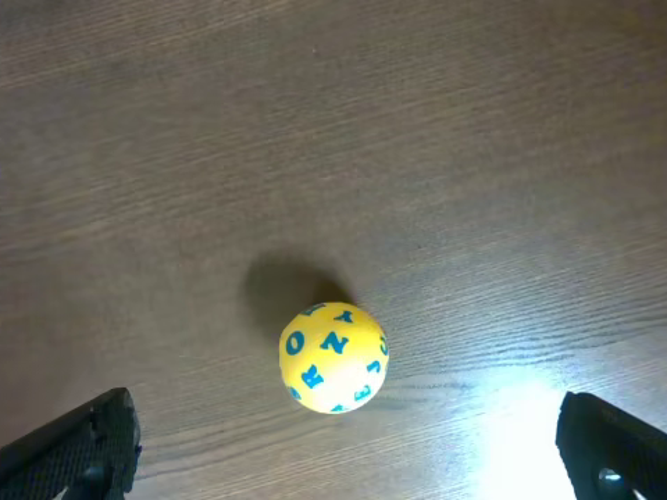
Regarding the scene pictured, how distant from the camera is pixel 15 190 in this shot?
0.955 feet

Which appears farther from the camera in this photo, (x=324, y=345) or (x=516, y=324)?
(x=516, y=324)

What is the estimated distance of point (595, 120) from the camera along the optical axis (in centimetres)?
29.6

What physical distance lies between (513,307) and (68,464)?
0.953ft

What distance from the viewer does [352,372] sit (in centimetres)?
24.7

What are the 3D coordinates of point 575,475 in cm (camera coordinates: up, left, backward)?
(-4.5, -4.8, -8.7)

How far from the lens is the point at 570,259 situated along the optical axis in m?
0.307

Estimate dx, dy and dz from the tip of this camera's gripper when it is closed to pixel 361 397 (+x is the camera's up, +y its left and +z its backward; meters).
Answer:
(-0.049, -0.012, -0.158)

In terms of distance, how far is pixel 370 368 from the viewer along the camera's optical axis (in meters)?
0.251

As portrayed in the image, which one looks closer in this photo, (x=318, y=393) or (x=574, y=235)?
(x=318, y=393)

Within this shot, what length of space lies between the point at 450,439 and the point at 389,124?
226mm

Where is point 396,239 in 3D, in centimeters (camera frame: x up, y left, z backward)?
(0.7, -4.3, -30.2)

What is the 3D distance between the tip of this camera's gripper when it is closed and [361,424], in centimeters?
24.0

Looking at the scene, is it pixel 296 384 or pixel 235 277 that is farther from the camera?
pixel 235 277

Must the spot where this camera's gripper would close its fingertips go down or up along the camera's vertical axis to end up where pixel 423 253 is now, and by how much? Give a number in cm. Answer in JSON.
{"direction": "up", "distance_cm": 3.2}

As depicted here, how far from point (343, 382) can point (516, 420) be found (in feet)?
0.512

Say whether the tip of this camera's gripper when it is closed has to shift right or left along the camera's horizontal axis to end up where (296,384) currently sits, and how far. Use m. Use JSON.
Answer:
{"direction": "left", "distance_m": 0.024}

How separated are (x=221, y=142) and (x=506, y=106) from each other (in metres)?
0.188

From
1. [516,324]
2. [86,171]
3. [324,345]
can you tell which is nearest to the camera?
[324,345]

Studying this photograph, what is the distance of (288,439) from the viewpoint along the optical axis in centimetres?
31.7

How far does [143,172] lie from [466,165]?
0.209 metres

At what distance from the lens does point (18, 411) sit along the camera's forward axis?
12.17 inches

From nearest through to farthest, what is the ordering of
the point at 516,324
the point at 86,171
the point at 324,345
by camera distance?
the point at 324,345 → the point at 86,171 → the point at 516,324

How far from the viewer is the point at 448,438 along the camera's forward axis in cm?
32.1

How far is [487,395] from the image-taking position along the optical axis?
318mm

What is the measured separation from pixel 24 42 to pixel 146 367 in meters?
0.217

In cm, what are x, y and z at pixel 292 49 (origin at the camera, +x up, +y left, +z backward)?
(12.7, 2.6, -28.5)
